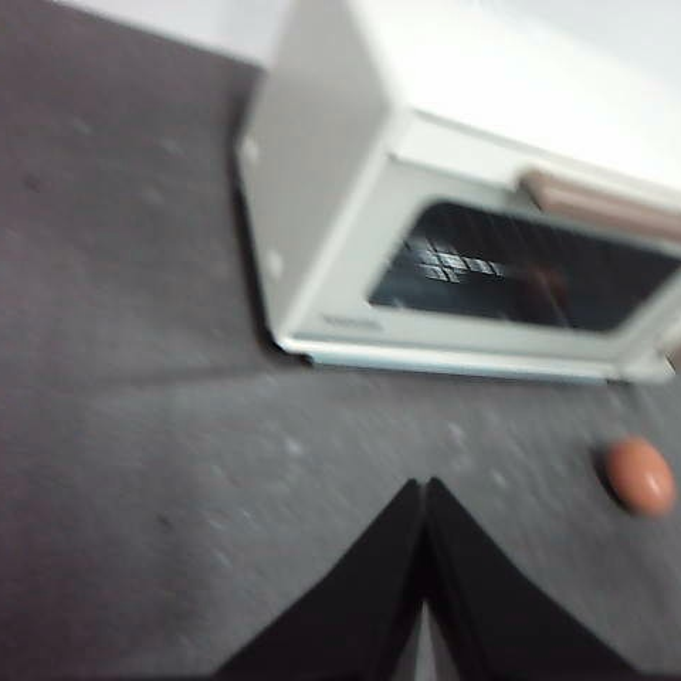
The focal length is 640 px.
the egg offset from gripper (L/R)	Right: 6.2 in.
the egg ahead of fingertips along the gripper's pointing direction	12.1 in.
